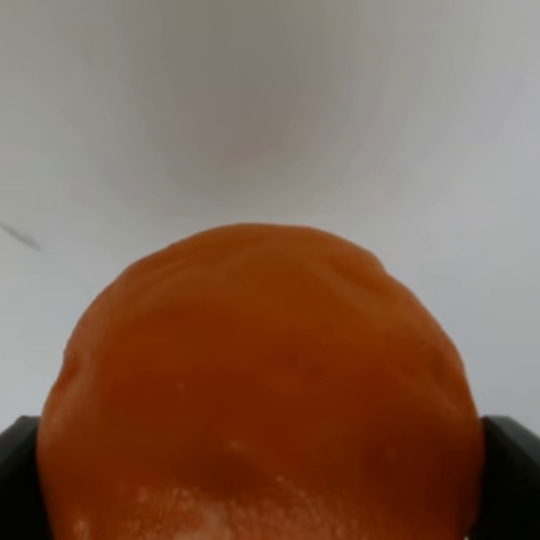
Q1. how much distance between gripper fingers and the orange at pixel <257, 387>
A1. 4.2 centimeters from the fingertips.

